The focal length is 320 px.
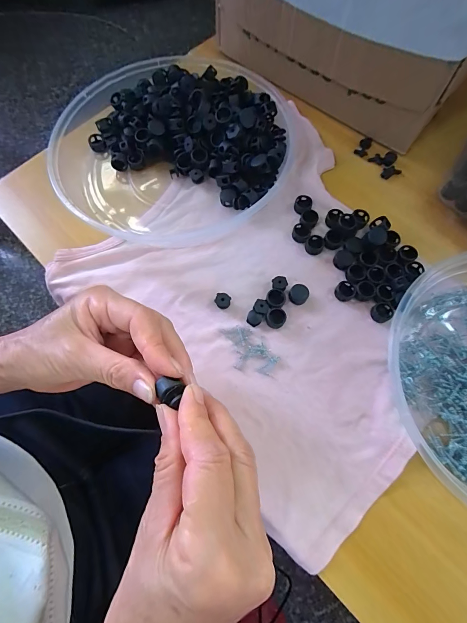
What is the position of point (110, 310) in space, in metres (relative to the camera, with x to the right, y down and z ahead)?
(-0.078, -0.001, 0.200)

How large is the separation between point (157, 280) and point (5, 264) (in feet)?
2.646

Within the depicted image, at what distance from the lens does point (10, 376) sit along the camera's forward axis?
21.0cm

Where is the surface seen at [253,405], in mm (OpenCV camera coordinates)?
(17, 77, 261)

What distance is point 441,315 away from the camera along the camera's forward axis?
278mm

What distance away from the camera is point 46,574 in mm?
226

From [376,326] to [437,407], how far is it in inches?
3.07

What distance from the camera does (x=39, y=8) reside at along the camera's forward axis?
1.193 meters

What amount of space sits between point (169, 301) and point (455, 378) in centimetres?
24.9

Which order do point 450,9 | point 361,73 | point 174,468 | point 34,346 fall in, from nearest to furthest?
1. point 174,468
2. point 34,346
3. point 450,9
4. point 361,73

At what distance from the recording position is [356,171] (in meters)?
0.338

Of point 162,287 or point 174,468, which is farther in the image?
point 162,287

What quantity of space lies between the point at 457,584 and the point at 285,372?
0.612ft

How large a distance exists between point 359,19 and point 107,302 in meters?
0.297

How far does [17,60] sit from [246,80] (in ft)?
4.365

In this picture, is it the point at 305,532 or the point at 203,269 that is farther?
the point at 203,269

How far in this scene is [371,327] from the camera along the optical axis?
0.922 ft

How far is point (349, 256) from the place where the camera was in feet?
0.977

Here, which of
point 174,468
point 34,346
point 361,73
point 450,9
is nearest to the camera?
point 174,468

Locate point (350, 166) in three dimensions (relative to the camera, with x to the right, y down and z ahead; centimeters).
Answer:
(12.6, -15.6, 34.1)

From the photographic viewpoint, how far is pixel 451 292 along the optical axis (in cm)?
28.3

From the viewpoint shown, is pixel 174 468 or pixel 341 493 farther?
pixel 341 493

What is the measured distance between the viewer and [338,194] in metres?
0.326
